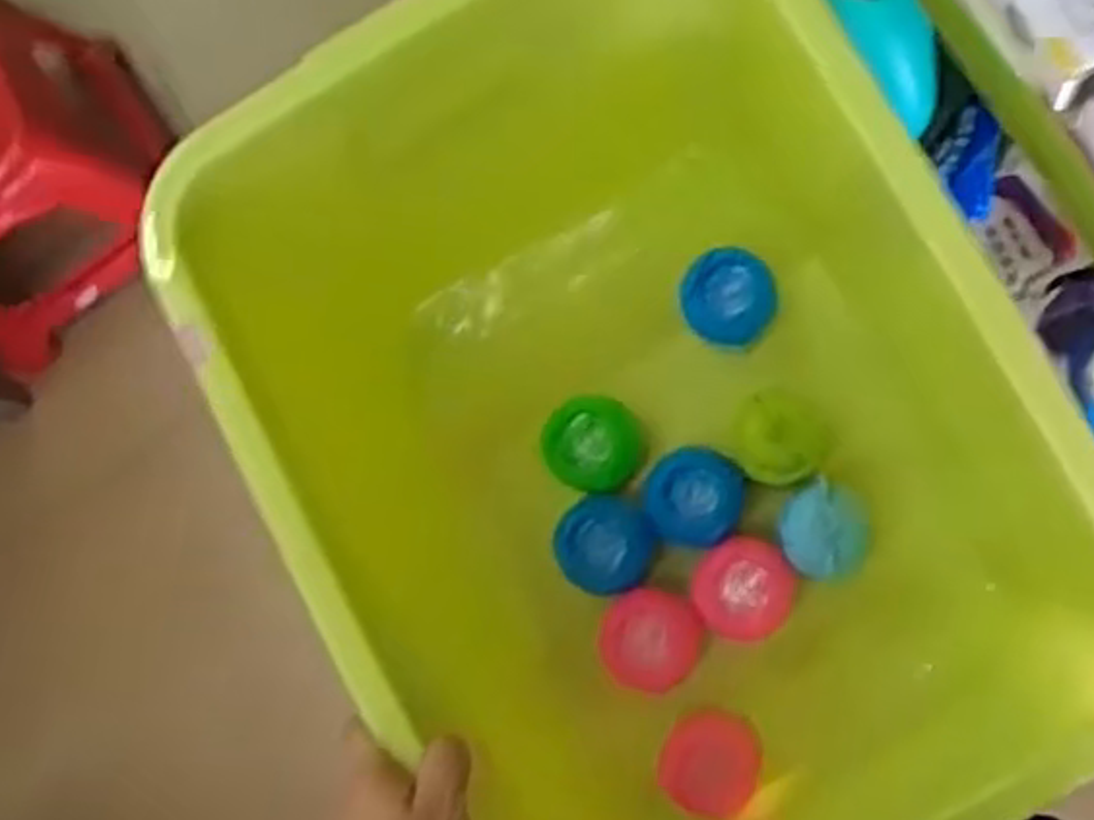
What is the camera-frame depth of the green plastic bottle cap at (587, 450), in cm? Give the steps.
Edge pixels: (539, 444), (648, 445)
True span parallel to the image plane: about 7.5 cm
Span in the image = sqrt((648 - 539)^2 + (445 - 444)^2) = 109 px
Focal length: about 1220 px
Distance from the camera = focal length * true span / span in the image = 1220 * 7.5 / 109 = 83.9 cm
